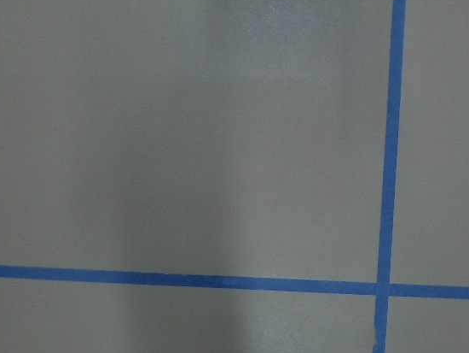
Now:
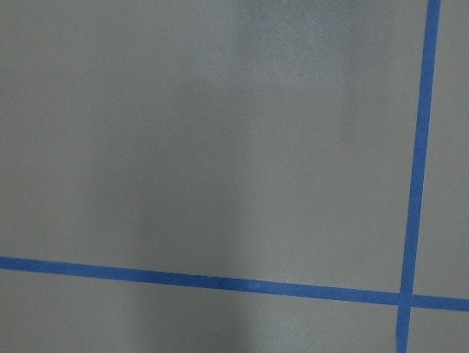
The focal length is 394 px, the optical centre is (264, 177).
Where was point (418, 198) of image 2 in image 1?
[391, 187]
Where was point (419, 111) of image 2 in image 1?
[389, 99]
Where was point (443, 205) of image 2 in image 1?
[417, 193]
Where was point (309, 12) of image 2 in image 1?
[273, 2]
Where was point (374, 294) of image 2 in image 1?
[351, 285]
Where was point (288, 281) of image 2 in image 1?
[264, 276]
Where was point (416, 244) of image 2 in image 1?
[391, 233]
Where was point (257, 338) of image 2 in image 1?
[235, 334]
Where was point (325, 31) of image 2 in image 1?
[290, 21]
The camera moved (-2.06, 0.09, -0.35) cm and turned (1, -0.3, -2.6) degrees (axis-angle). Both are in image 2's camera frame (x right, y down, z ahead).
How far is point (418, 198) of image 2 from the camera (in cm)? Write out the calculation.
Same point in image 1: (391, 187)
Lens distortion: small
Corrected for the turn = (391, 187) rotated by (-1, 0.3, 2.6) degrees = (393, 200)
Parallax in x = 393 − 418 = -25 px
Pixels from centre = 393 − 264 = 129 px
Depth = (focal length × move right − pixels from centre × move ahead) / parallax = (394 × (-2.06) − 129 × (-0.35)) / (-25) = (-811.64 − (-45.15)) / (-25) = -766.49 / (-25) = 30.7 cm
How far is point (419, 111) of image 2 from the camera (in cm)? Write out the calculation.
Same point in image 1: (389, 99)
Lens distortion: small
Corrected for the turn = (389, 99) rotated by (-1, 0.3, 2.6) degrees = (394, 112)
Parallax in x = 394 − 419 = -25 px
Pixels from centre = 394 − 264 = 130 px
Depth = (focal length × move right − pixels from centre × move ahead) / parallax = (394 × (-2.06) − 130 × (-0.35)) / (-25) = (-811.64 − (-45.5)) / (-25) = -766.14 / (-25) = 30.6 cm
